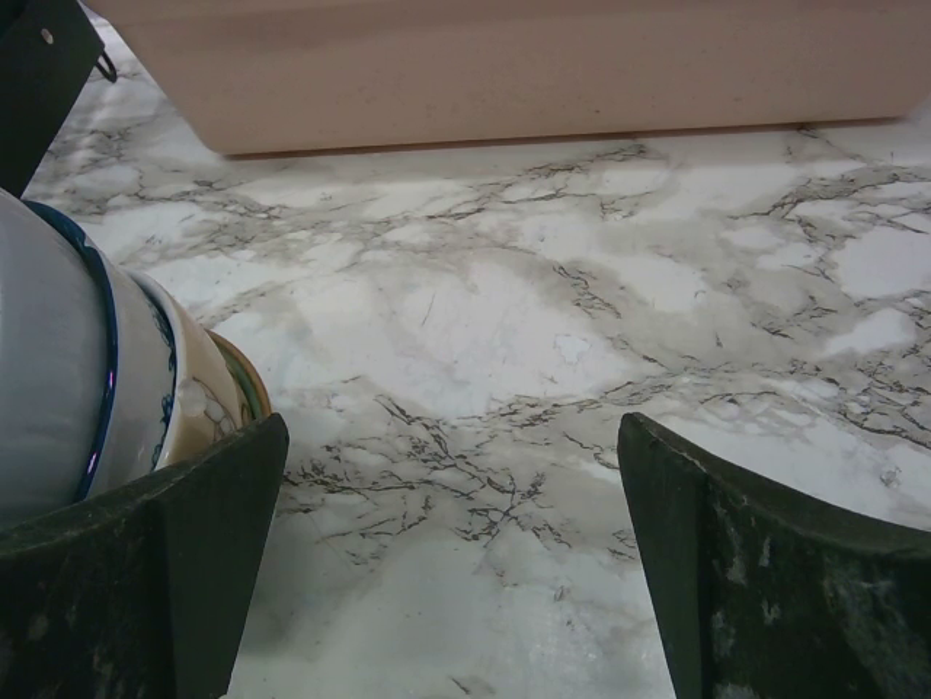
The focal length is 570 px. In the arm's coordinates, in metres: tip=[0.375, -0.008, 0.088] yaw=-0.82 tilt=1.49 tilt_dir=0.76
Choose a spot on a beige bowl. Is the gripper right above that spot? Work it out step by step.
Beige bowl: pixel (205, 414)
Spot straight below the gripper: (476, 524)
Gap right in the image ≈ -0.059 m
Gap up in the image ≈ -0.001 m
Image right, in the arm's axes = (cos(yaw), sin(yaw)) = (cos(-0.82), sin(-0.82)) = (0.682, -0.731)
Image up, in the arm's axes = (-sin(yaw), cos(yaw)) = (0.731, 0.682)
Move = gap right × image right + gap up × image up = -0.059 × (0.682, -0.731) + (-0.001) × (0.731, 0.682) = (-0.041, 0.042) m
Goal = tip + move = (0.375, -0.008) + (-0.041, 0.042) = (0.334, 0.034) m
Length of the move = √((-0.041)² + 0.042²) = 0.059 m
Lined up (within 0.02 m)? 0.059 ≥ 0.02, so no
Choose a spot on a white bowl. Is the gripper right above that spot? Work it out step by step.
White bowl: pixel (53, 328)
Spot straight below the gripper: (476, 524)
Gap right in the image ≈ -0.068 m
Gap up in the image ≈ -0.004 m
Image right, in the arm's axes = (cos(yaw), sin(yaw)) = (cos(-0.82), sin(-0.82)) = (0.682, -0.731)
Image up, in the arm's axes = (-sin(yaw), cos(yaw)) = (0.731, 0.682)
Move = gap right × image right + gap up × image up = -0.068 × (0.682, -0.731) + (-0.004) × (0.731, 0.682) = (-0.049, 0.047) m
Goal = tip + move = (0.375, -0.008) + (-0.049, 0.047) = (0.326, 0.039) m
Length of the move = √((-0.049)² + 0.047²) = 0.068 m
Lined up (within 0.02 m)? 0.068 ≥ 0.02, so no
